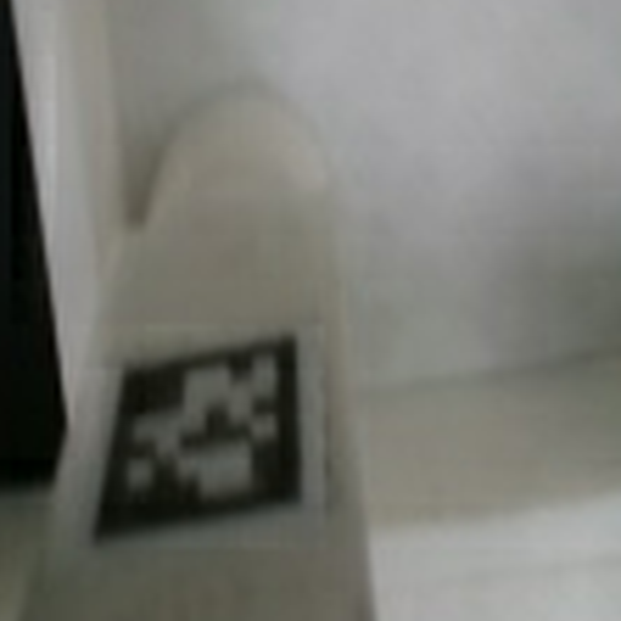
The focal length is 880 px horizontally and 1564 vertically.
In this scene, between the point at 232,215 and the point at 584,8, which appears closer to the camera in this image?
the point at 232,215

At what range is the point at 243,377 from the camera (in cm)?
9.9

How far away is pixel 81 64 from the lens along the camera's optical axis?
126 millimetres

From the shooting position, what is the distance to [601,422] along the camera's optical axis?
0.496 feet

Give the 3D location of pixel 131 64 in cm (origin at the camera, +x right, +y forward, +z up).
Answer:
(-3.0, 14.6, 2.3)

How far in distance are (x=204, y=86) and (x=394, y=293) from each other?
0.130 feet

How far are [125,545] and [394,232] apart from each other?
0.081 m

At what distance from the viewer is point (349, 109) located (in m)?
0.150

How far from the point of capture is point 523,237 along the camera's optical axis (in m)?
0.157

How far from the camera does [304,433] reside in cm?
9.2

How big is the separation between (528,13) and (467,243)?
0.97 inches

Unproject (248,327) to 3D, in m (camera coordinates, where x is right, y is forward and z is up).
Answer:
(-0.007, 0.106, -0.001)

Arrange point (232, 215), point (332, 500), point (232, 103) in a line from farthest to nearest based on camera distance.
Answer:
1. point (232, 103)
2. point (232, 215)
3. point (332, 500)

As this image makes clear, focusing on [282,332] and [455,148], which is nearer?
[282,332]

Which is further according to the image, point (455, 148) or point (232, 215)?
point (455, 148)

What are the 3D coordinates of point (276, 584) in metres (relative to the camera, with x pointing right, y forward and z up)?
(-0.003, 0.079, -0.014)

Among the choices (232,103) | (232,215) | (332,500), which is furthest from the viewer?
(232,103)

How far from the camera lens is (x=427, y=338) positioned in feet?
0.527

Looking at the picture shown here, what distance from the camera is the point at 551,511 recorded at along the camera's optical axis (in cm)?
14.0

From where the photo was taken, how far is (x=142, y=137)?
0.149 metres

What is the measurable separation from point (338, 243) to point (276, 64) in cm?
2.1

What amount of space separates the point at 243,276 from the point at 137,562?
37mm

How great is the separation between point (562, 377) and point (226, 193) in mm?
67
